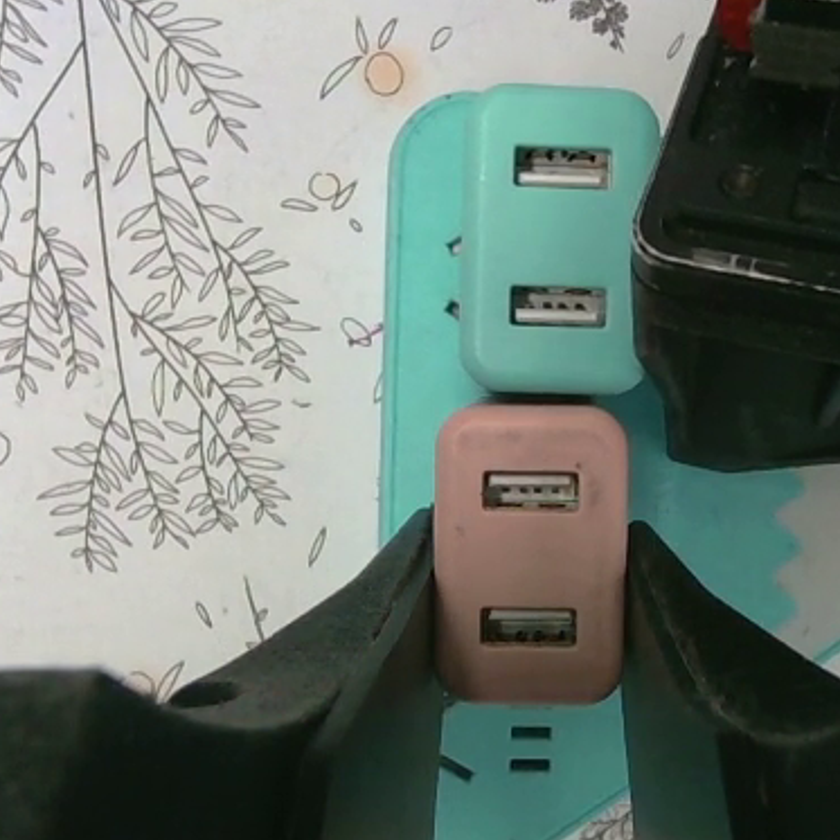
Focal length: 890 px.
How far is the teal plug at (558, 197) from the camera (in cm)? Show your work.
True size ≈ 4.0 cm
Edges: (548, 393), (565, 89)
Size in the image = √((565 - 548)² + (393 - 89)²) = 304 px
Distance from the camera = focal length × true size / size in the image = 890 × 4.0 / 304 = 11.7 cm
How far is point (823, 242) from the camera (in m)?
0.08
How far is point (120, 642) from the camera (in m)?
0.18
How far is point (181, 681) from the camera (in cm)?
18.3
